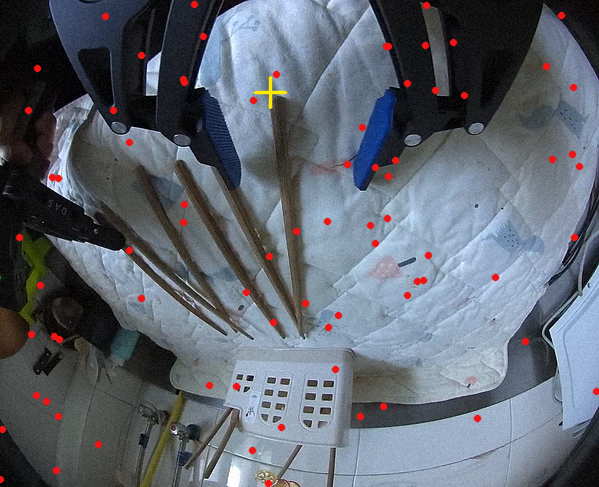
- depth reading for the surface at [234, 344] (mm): 347
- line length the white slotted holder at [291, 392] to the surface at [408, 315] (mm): 185
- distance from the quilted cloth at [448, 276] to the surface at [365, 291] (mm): 77
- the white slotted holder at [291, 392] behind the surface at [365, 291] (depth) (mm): 74
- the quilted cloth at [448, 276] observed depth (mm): 166
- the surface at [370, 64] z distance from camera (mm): 79
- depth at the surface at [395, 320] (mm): 224
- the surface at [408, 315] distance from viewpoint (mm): 215
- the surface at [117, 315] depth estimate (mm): 382
